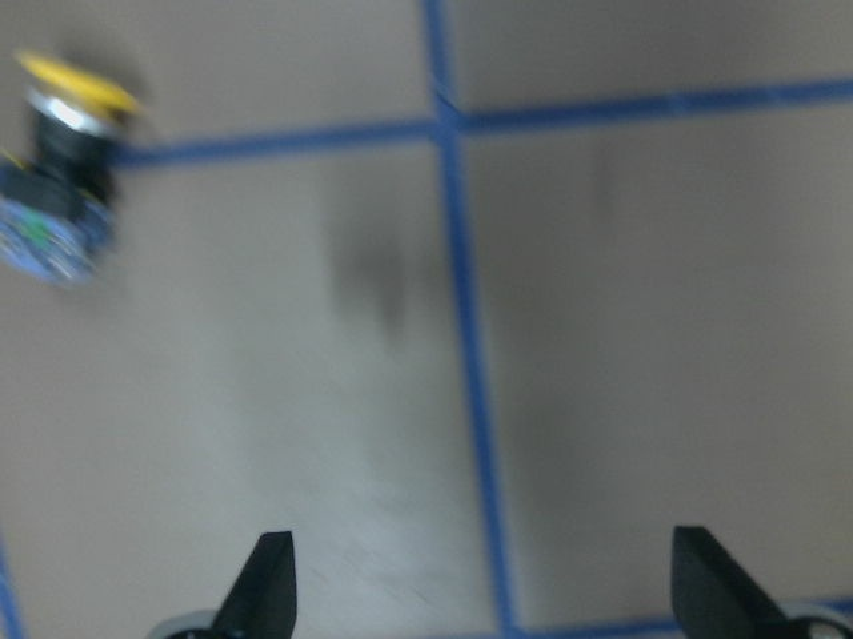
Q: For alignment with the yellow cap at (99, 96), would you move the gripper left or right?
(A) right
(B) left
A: B
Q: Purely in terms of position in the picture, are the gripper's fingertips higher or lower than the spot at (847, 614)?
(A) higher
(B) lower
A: A
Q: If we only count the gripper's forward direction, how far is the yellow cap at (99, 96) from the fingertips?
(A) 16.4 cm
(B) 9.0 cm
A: B
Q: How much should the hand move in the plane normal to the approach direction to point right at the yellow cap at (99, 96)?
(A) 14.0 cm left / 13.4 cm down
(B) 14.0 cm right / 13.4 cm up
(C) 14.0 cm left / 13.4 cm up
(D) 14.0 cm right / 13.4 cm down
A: C
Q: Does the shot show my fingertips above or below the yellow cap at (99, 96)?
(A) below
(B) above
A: A
